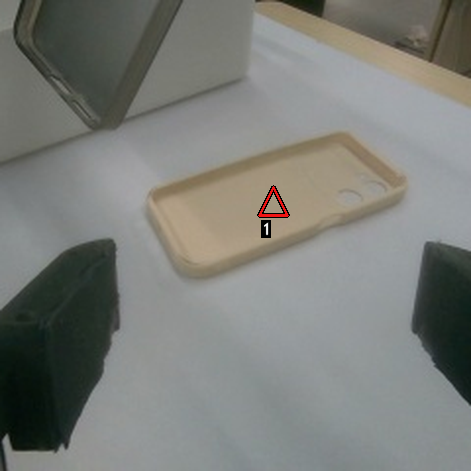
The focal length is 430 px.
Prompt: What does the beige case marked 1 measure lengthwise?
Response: 17.1 centimetres

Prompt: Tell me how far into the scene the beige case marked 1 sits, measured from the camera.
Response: 29.2 centimetres

